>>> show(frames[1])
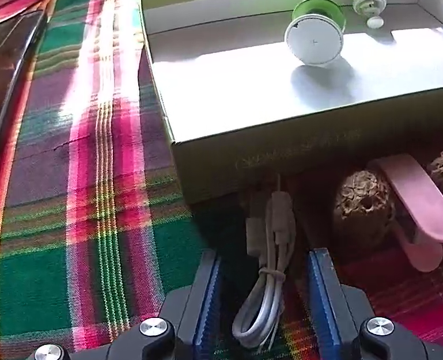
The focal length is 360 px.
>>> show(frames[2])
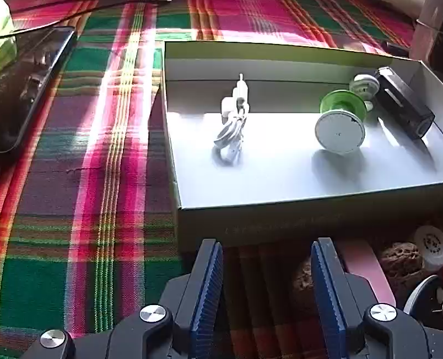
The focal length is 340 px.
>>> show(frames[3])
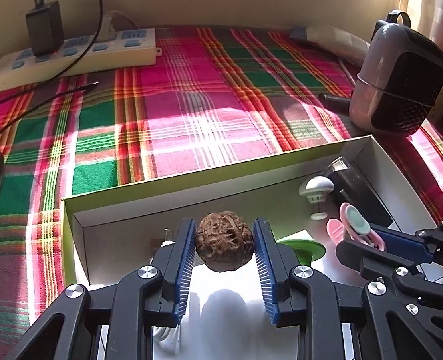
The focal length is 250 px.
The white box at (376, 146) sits 187 mm from the camera.
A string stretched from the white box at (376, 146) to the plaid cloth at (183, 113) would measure 180 mm.
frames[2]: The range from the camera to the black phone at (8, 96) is 210 mm.
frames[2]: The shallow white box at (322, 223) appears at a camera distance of 165 mm.
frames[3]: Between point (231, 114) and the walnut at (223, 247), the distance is 155 mm.
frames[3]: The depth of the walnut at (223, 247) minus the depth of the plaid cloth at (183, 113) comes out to -115 mm.
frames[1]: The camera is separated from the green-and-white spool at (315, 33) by 180 mm.
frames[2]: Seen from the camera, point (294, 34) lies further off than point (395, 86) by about 95 mm.
